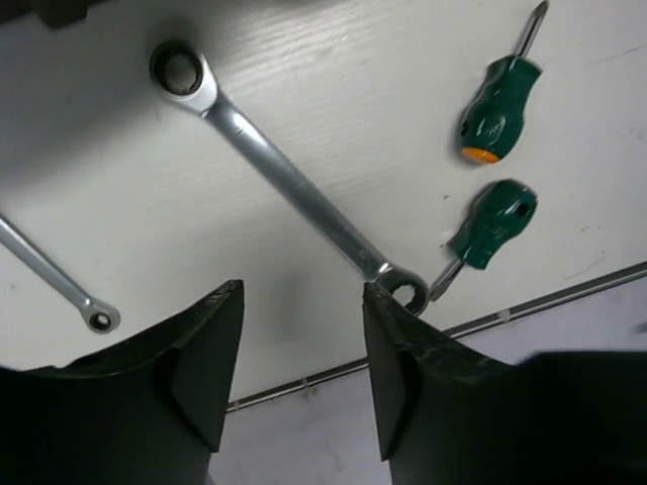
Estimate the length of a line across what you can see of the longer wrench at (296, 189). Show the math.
Real size ≈ 23.2 cm
Opposite edges: (157, 48), (417, 313)
Size in pixels = sqrt((417 - 157)^2 + (313 - 48)^2) = 371 px
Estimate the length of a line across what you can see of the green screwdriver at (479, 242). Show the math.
Real size ≈ 2.7 cm
Opposite edges: (462, 225), (493, 256)
Size in pixels = sqrt((493 - 462)^2 + (256 - 225)^2) = 44 px
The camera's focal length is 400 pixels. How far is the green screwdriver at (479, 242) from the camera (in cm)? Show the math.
Distance = focal length * real size / size in pixels = 400 * 2.7 / 44 = 24.5 cm
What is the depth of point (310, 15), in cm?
22.2
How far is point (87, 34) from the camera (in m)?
0.21
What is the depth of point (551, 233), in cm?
28.5
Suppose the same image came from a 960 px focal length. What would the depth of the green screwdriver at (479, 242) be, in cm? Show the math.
Distance = focal length * real size / size in pixels = 960 * 2.7 / 44 = 58.9 cm
